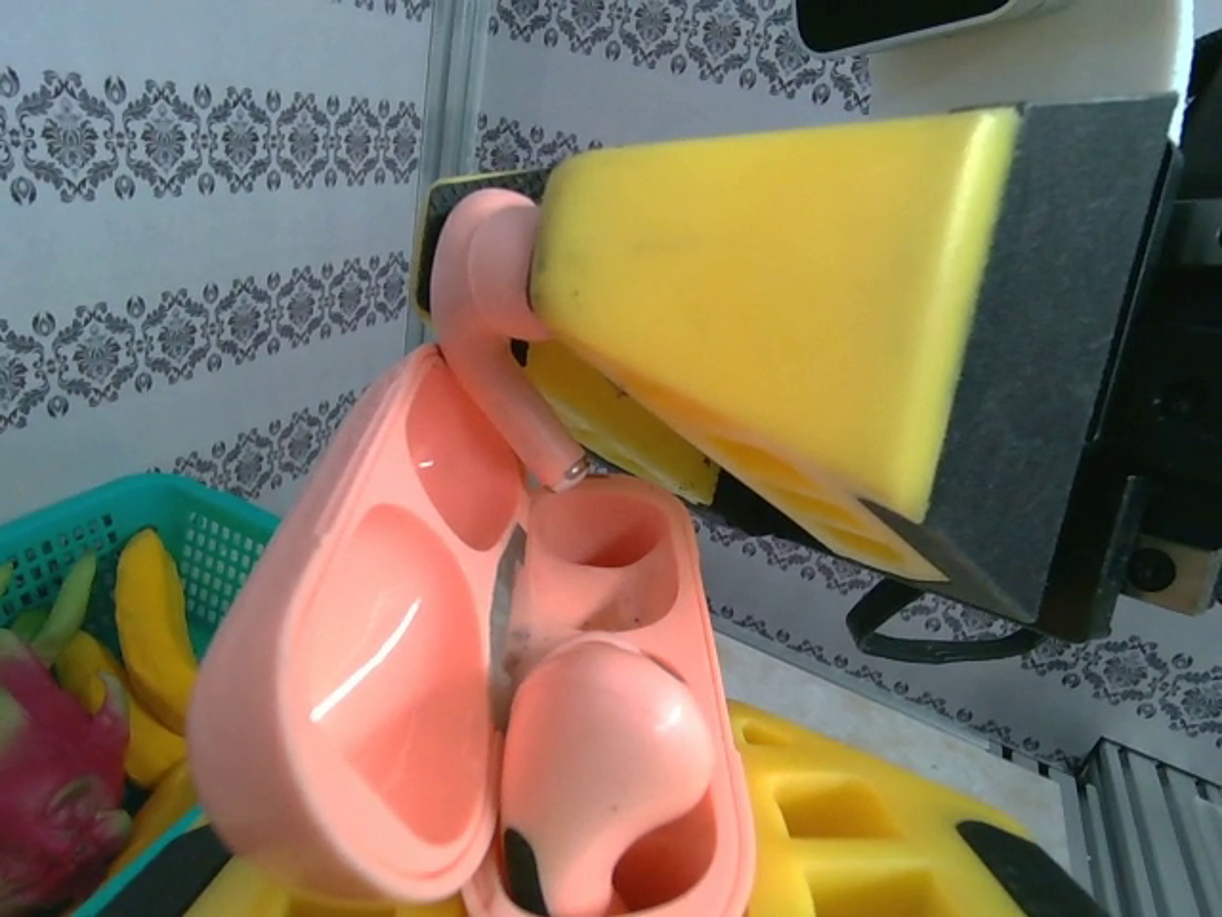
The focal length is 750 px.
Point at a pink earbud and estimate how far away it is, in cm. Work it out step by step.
Pixel: (608, 744)
Opposite edges: (506, 868), (667, 673)
Size in the image = sqrt((667 - 506)**2 + (868 - 673)**2) = 253 px
True size ~ 2.0 cm
Distance from the camera = focal length * true size / size in the image = 750 * 2.0 / 253 = 5.9 cm
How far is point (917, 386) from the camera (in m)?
0.06
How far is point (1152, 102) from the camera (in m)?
0.07
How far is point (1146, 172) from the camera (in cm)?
7.6
